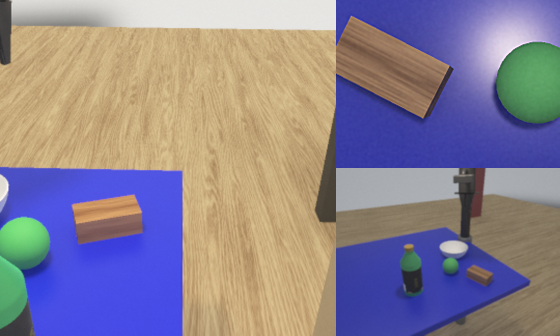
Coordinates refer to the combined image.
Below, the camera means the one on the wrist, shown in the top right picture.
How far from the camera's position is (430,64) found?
0.326 m

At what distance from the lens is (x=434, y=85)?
32.5 centimetres

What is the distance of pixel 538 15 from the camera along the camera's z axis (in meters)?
0.354

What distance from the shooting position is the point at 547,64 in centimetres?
28.9

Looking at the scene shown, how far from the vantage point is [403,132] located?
363mm

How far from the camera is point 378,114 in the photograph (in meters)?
0.366

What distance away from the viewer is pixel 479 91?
1.172 ft
